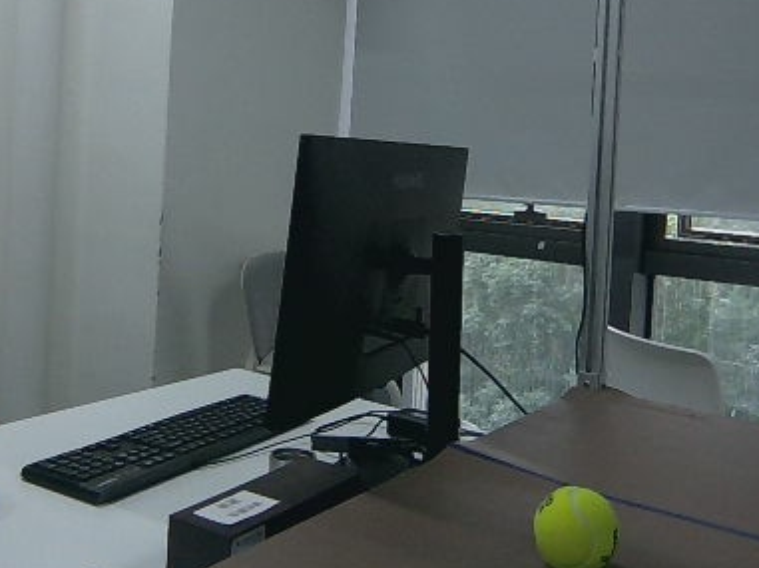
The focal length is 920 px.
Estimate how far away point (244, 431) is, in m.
1.307
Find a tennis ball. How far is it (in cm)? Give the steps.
Pixel: (576, 525)
Edges: (534, 530), (618, 530)
Size in the image = 618 - 534 = 84 px
Actual size: about 6.7 cm
Depth = focal length * actual size / size in the image = 920 * 6.7 / 84 = 73.4 cm
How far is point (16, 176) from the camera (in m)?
2.308
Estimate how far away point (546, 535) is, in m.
0.755
